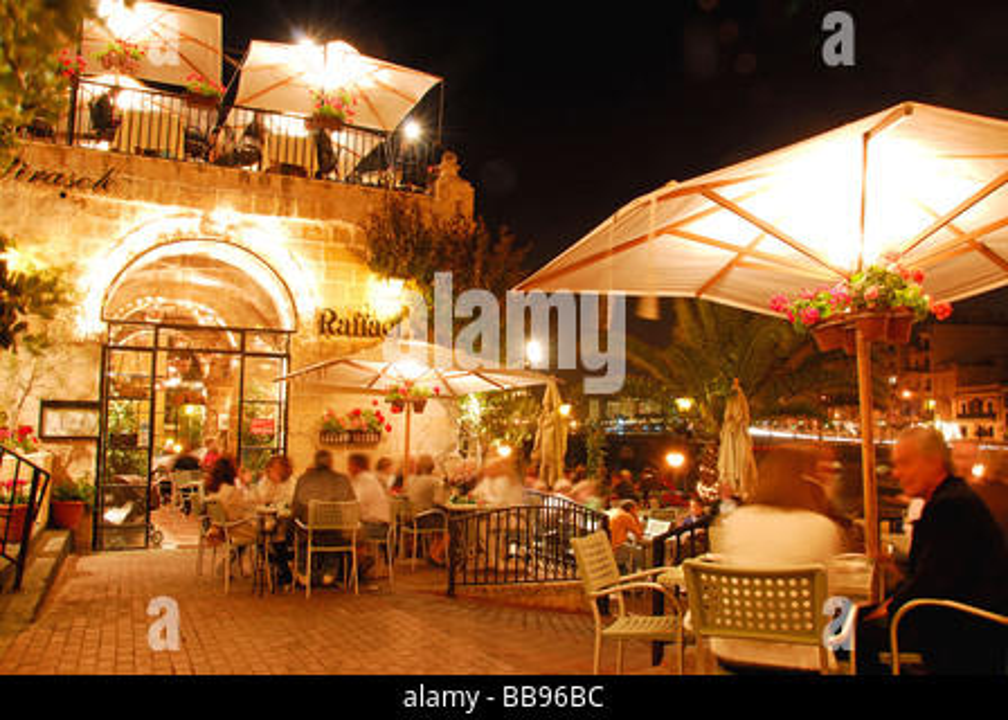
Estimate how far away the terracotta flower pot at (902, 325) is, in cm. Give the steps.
Endpoints: (900, 309), (900, 345)
Physical size: about 22.0 cm
Size in the image = 345 - 309 = 36 px
Focal length: about 780 px
Distance = focal length * physical size / size in the image = 780 * 22.0 / 36 = 476.7 cm
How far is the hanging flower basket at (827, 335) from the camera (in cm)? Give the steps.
Endpoints: (811, 333), (846, 333)
Physical size: about 22.9 cm
Size in the image = 846 - 811 = 35 px
Distance = focal length * physical size / size in the image = 780 * 22.9 / 35 = 510.3 cm
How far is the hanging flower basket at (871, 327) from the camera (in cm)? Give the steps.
Endpoints: (853, 319), (888, 319)
Physical size: about 21.3 cm
Size in the image = 888 - 853 = 35 px
Distance = focal length * physical size / size in the image = 780 * 21.3 / 35 = 474.7 cm
